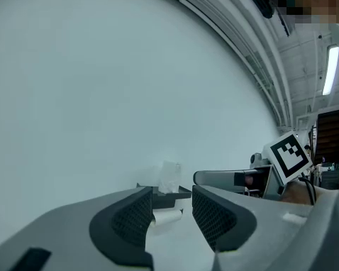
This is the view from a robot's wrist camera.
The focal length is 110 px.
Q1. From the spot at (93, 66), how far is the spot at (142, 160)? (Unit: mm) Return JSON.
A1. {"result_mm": 389}

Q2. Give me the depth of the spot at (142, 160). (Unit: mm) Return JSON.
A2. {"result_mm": 371}

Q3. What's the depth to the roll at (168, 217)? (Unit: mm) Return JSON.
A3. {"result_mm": 286}

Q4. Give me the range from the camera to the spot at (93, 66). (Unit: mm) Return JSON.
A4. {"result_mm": 303}

